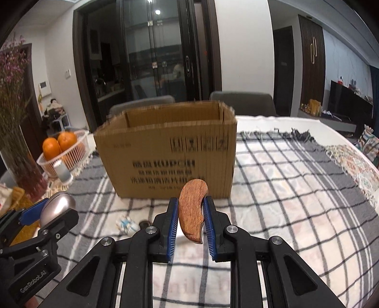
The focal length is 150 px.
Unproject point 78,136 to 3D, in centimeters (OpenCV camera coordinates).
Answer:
(-50.2, -8.7, 54.0)

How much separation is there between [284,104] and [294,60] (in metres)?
0.99

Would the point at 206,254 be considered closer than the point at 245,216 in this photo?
Yes

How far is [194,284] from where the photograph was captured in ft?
0.47

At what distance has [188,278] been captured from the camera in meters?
0.15

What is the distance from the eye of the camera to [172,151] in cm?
21.7

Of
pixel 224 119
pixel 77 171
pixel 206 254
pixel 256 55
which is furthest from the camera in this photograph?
pixel 256 55

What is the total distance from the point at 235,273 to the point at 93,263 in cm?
6.5

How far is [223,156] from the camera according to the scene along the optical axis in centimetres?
21.7

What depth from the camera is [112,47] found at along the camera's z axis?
235.6cm

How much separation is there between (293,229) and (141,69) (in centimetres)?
168.2

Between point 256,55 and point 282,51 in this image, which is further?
point 282,51

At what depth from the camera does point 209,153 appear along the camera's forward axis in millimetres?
216

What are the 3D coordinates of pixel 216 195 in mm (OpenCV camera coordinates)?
(50, 77, 266)

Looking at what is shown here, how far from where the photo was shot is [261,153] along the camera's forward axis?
0.40m

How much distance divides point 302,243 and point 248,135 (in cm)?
39.4

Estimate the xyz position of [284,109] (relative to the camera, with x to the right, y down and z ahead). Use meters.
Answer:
(1.949, -0.944, 2.529)

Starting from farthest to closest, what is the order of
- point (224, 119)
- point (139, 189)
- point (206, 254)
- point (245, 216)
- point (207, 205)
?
point (224, 119), point (139, 189), point (245, 216), point (206, 254), point (207, 205)

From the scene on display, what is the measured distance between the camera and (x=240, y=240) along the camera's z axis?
2.44 inches

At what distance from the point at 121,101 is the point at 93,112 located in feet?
2.87

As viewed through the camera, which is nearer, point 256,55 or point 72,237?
point 72,237

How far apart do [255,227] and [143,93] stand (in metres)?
1.62

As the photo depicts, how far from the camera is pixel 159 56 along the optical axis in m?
1.28
